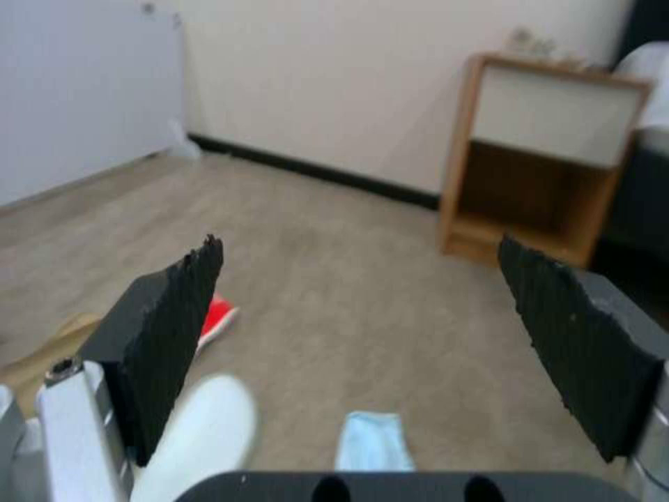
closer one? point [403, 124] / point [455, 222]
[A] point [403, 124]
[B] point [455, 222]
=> B
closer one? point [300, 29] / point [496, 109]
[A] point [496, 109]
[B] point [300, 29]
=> A
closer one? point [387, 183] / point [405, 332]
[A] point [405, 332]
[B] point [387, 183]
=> A
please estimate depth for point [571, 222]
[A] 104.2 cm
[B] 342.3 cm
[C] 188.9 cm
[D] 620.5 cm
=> A
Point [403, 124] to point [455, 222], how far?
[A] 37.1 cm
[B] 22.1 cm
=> A
